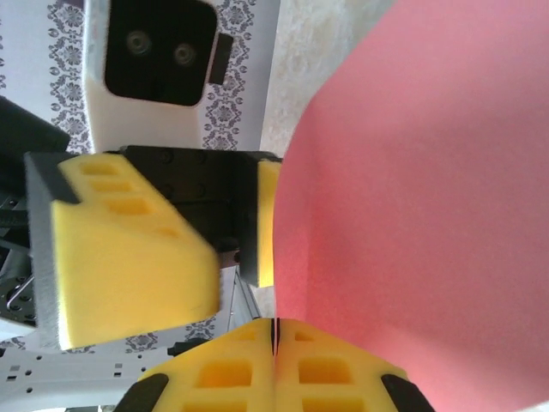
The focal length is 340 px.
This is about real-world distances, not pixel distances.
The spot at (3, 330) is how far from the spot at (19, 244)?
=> 0.094m
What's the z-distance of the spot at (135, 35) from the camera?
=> 0.126m
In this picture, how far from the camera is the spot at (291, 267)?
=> 0.133m
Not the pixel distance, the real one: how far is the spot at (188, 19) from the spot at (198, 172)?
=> 0.062m
